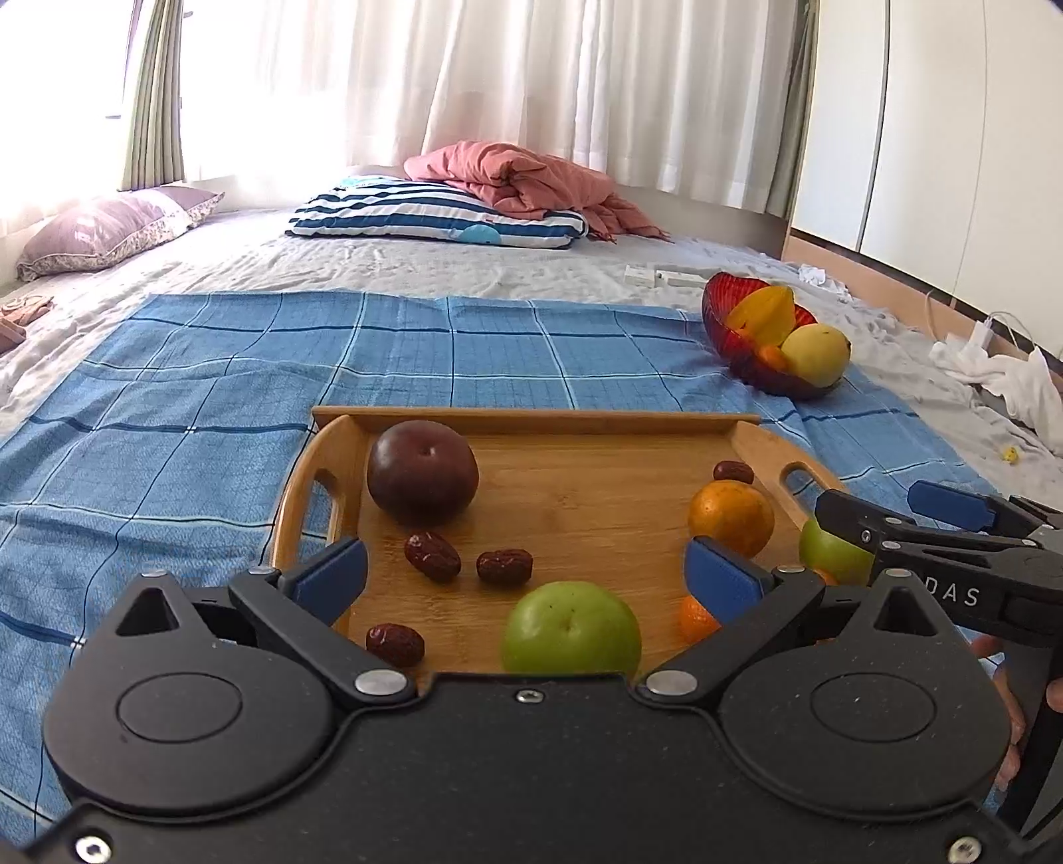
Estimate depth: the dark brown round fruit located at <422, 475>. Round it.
0.26 m

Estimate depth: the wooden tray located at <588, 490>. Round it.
0.33 m

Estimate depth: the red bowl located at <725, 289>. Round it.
0.61 m

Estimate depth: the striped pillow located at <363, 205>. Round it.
1.04 m

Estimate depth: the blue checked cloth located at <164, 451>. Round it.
0.30 m

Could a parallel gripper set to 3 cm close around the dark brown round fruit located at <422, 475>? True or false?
false

